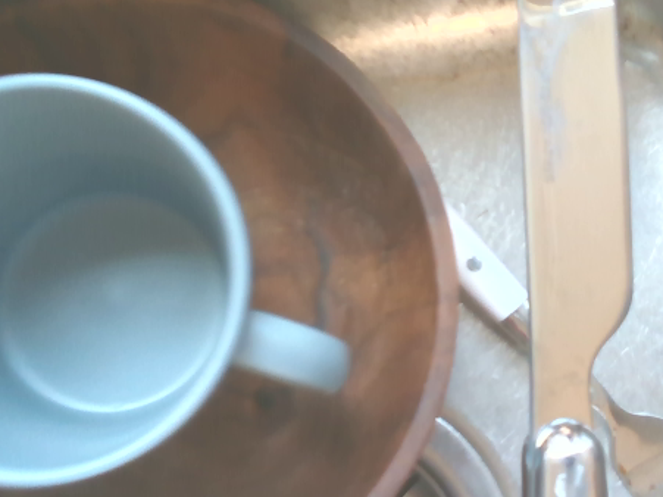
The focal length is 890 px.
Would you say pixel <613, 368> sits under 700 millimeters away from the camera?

Yes.

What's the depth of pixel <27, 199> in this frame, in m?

0.263 meters.

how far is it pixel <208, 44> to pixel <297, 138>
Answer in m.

0.039 meters.

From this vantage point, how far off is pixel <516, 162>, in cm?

29.8 centimeters.

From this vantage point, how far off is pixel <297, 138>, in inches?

11.1 inches.

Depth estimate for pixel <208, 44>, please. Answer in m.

0.267 meters.

